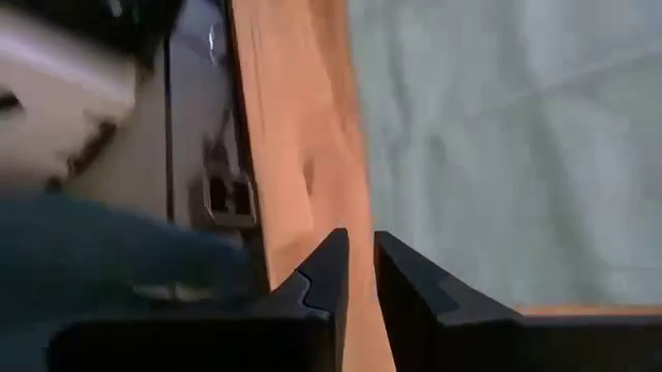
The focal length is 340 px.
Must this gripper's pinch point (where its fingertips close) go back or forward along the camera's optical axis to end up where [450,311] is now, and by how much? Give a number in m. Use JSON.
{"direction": "back", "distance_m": 0.051}

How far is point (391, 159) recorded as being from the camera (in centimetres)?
22.0

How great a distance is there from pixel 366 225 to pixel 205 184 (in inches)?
4.92

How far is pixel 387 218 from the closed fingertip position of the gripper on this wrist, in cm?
10.5

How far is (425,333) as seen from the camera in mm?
65

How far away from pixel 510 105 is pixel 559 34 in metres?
0.044

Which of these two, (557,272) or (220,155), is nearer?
(557,272)

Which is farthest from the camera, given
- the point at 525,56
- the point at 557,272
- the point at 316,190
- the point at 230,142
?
the point at 230,142

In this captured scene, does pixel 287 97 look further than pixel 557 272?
Yes

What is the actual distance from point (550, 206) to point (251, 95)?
0.879 ft

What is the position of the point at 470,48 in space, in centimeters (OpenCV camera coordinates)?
(8.6, -8.7, 20.8)

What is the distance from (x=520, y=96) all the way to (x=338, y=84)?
0.132m

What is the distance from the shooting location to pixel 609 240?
14.6 centimetres

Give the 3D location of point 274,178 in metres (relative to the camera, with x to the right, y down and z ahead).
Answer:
(-0.047, -0.008, 0.280)

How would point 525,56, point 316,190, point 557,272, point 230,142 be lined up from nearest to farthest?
point 557,272, point 525,56, point 316,190, point 230,142

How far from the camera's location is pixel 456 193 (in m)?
0.190

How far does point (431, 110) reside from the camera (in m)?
0.212

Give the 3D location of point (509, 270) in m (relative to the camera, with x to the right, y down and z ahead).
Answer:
(0.088, 0.041, 0.166)

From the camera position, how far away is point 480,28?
20.7 cm

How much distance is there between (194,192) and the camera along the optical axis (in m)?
0.255

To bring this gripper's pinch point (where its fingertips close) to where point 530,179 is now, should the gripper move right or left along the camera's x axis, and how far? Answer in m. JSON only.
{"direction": "right", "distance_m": 0.091}

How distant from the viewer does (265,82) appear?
32.2 cm

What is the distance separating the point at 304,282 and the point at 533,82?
17.8 cm

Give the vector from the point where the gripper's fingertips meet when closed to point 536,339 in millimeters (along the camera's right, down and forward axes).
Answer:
(12, -2, -73)

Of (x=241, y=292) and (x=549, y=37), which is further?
(x=241, y=292)

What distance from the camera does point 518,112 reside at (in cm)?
18.2

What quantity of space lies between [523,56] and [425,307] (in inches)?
7.12
